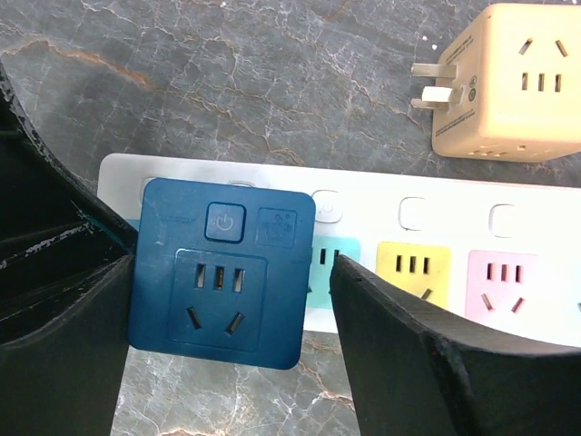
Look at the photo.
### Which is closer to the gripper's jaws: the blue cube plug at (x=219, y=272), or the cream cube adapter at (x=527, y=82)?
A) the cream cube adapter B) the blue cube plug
B

